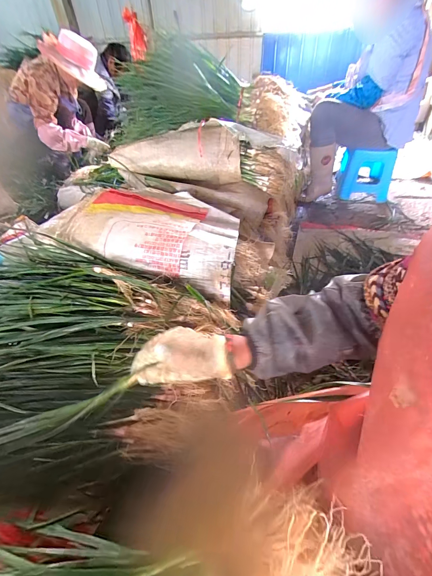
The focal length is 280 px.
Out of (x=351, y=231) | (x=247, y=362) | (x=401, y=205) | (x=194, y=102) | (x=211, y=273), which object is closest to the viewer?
(x=247, y=362)

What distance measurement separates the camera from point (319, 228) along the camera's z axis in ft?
4.888

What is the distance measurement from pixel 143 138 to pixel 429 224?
1.554 meters

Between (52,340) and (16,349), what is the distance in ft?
0.214

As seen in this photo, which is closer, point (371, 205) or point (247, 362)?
point (247, 362)

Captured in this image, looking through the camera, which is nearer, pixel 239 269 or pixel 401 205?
pixel 239 269

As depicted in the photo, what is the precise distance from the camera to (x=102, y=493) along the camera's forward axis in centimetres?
41.4

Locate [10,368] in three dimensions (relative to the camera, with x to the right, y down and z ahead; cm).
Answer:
(-36.3, 14.2, 49.3)

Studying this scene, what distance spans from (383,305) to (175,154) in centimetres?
82.7

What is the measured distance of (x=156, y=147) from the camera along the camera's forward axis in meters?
0.940

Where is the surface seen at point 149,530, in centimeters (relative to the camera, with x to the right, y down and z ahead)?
(-9.3, 34.0, 39.0)

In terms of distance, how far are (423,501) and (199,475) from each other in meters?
0.318

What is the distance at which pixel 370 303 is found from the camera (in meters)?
0.333

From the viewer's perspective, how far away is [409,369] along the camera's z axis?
8.29 inches

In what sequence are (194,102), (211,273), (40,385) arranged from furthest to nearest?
(194,102) → (211,273) → (40,385)

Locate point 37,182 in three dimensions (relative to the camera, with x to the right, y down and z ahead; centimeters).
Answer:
(-110.4, -65.3, 172.2)

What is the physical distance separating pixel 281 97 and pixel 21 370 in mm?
1164

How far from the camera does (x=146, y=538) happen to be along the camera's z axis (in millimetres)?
384

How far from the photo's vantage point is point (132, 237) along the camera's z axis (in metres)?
0.636

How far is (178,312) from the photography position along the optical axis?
1.846 feet

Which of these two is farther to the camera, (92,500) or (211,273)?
(211,273)

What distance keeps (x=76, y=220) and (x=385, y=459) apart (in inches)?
28.87

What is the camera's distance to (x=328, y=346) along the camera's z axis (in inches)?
13.34
